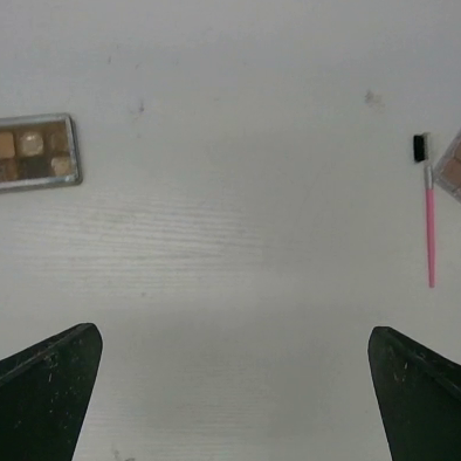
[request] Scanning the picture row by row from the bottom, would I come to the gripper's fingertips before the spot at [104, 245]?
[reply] Yes
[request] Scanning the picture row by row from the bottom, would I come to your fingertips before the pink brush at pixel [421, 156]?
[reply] Yes
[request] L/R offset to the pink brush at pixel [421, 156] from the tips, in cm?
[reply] 15 centimeters right
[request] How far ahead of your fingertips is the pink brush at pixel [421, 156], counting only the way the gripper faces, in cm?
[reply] Approximately 25 centimeters
